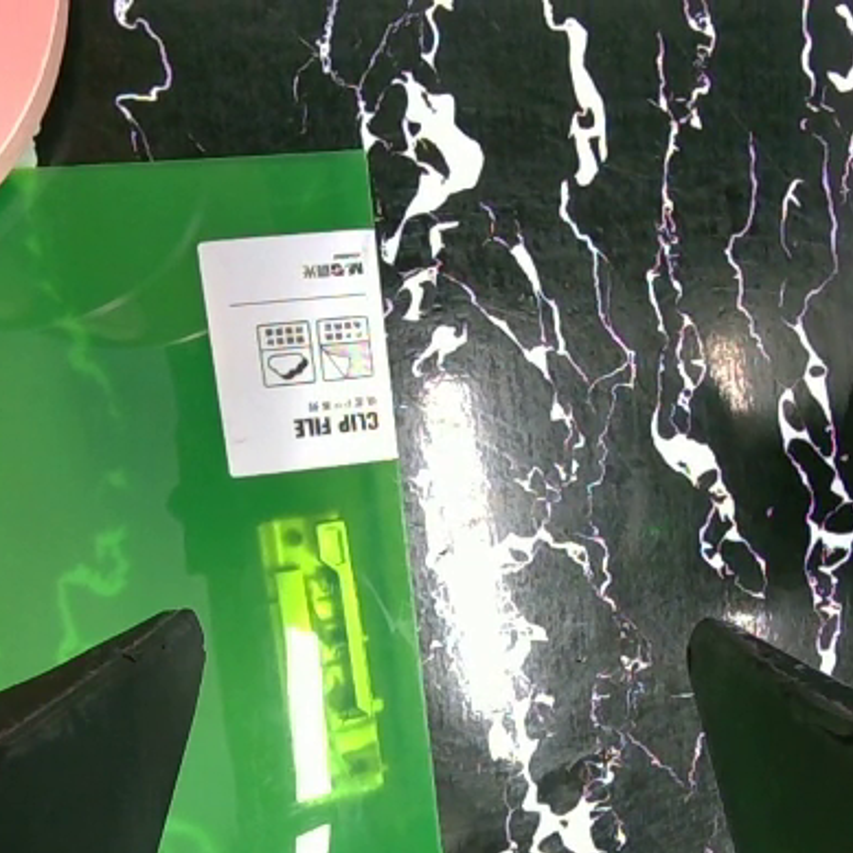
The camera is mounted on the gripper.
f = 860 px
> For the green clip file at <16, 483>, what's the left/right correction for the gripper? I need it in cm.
Left: 13.0 centimetres
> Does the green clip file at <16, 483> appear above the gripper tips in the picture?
Yes
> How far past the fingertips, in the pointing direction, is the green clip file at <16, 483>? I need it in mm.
92 millimetres
